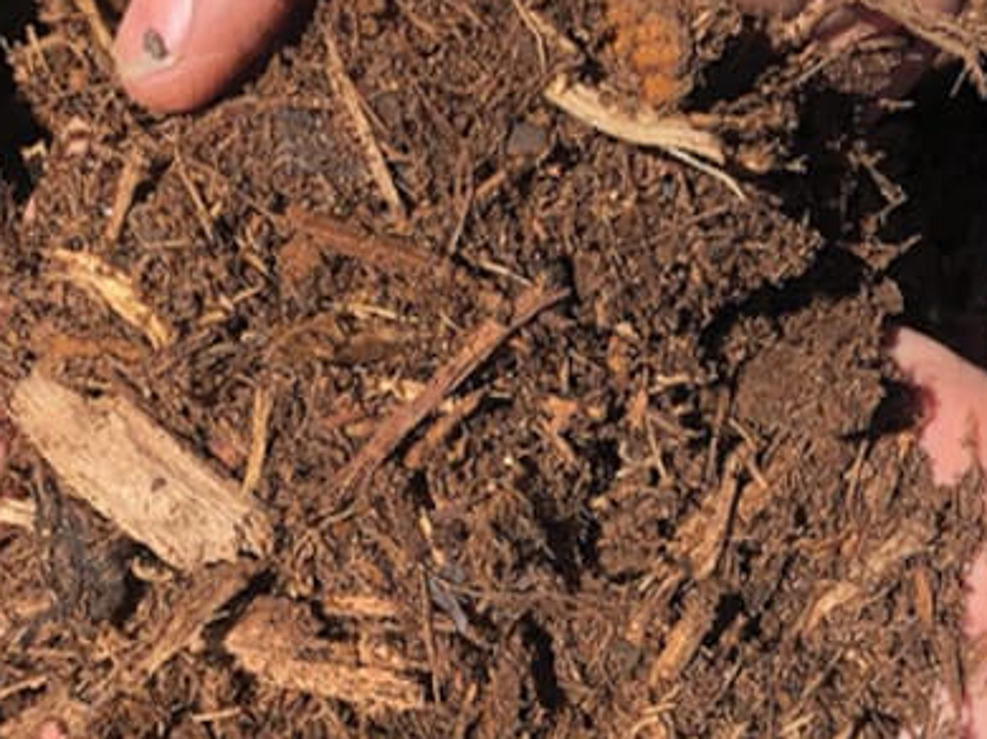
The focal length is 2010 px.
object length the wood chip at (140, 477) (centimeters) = 5
